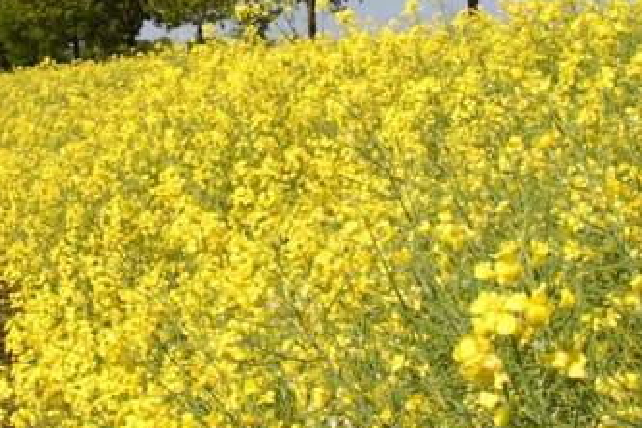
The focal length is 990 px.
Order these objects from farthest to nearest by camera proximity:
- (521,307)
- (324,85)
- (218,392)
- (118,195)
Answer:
(118,195) → (324,85) → (218,392) → (521,307)

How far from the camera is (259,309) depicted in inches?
129

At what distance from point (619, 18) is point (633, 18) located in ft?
2.63

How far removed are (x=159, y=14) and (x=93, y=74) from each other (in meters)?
17.6

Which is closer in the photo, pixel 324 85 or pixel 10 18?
pixel 324 85

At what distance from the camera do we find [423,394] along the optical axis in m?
2.64

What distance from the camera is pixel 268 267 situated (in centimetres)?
328

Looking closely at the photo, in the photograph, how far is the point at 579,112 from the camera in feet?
12.0

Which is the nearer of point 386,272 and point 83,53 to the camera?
point 386,272

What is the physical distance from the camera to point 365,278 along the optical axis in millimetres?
2879

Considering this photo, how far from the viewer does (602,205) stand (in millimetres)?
2634

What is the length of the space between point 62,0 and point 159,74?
80.5 ft

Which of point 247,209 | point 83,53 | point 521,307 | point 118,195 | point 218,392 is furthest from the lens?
point 83,53

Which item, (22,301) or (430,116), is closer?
(430,116)

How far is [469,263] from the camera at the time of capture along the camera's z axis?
298 centimetres

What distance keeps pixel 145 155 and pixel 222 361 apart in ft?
14.6

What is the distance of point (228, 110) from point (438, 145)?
3695mm

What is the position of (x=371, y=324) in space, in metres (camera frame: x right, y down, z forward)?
(0.13, 0.31, 2.90)

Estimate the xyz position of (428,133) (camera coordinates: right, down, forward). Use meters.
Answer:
(0.47, -0.36, 4.42)

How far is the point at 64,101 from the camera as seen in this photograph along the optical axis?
14.6 m

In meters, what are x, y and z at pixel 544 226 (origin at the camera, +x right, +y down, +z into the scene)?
(0.67, 0.03, 3.13)

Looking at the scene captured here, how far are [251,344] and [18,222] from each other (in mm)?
4845

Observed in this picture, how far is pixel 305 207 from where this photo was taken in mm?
4670
